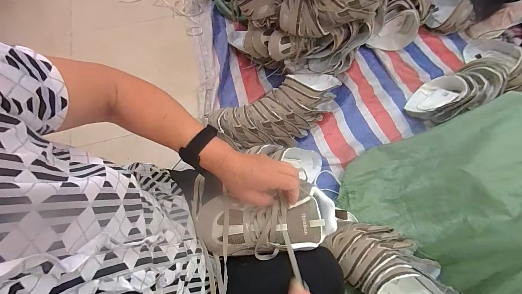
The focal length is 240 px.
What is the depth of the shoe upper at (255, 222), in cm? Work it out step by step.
Edges: (194, 220), (335, 220)
Real size ≈ 24.4 cm
Size in pixels = 335 - 194 = 141 px
Distance = focal length × real size / size in pixels = 240 × 24.4 / 141 = 41.5 cm
